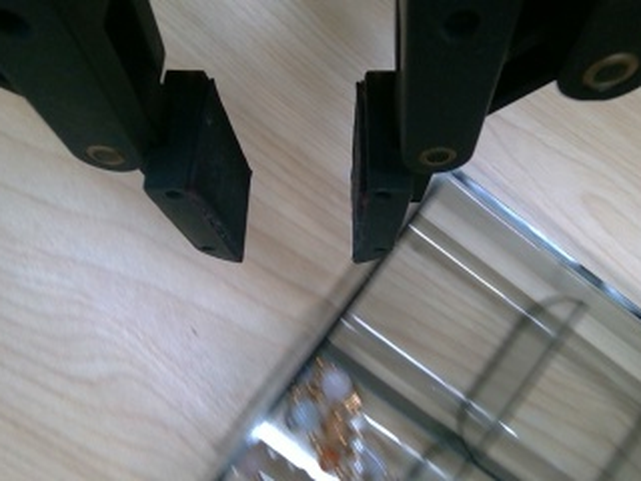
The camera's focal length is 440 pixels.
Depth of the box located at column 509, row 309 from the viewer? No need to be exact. 15 centimetres
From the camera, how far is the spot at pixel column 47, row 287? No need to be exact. 15 centimetres
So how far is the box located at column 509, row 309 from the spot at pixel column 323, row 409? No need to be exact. 8 centimetres
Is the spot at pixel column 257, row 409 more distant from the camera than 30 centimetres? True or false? false
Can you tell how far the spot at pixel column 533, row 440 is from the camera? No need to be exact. 15 centimetres
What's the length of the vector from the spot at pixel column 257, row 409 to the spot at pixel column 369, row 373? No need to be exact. 4 centimetres
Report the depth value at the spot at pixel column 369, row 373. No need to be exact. 15 centimetres
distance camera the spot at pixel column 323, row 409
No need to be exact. 15 centimetres
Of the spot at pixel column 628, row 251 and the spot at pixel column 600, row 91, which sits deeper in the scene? the spot at pixel column 628, row 251
